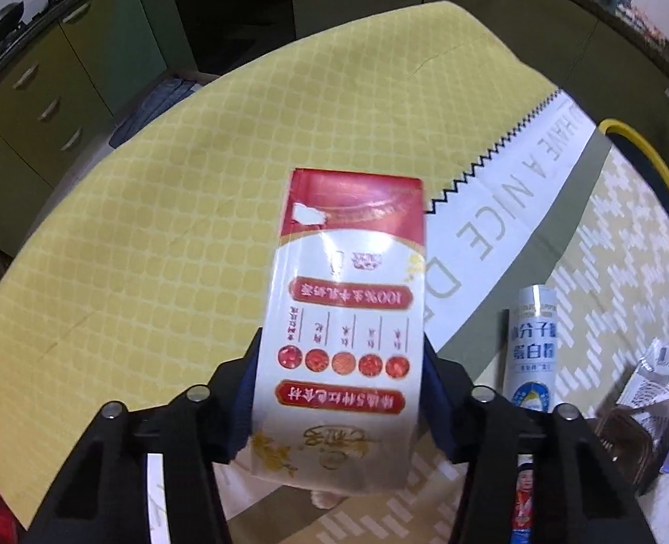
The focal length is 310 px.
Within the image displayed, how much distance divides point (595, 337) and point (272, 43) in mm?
1194

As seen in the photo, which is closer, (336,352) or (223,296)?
(336,352)

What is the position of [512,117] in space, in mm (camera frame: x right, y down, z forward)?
(131, -113, 174)

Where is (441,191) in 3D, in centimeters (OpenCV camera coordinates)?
(5.7, -4.3, 15.2)

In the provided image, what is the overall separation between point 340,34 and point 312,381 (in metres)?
0.22

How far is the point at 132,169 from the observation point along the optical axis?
136mm

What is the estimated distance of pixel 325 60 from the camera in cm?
16.5

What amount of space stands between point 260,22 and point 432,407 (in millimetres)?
1183

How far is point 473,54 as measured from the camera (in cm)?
19.3

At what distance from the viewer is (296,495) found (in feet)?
0.35

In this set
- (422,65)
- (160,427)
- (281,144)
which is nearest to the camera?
(160,427)

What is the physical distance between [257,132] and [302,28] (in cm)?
93.4

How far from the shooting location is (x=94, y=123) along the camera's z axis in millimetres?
990

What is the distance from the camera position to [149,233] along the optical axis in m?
0.14

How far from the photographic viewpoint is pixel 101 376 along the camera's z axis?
0.12 metres

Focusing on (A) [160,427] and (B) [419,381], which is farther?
(B) [419,381]

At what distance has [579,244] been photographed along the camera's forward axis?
14.2 centimetres
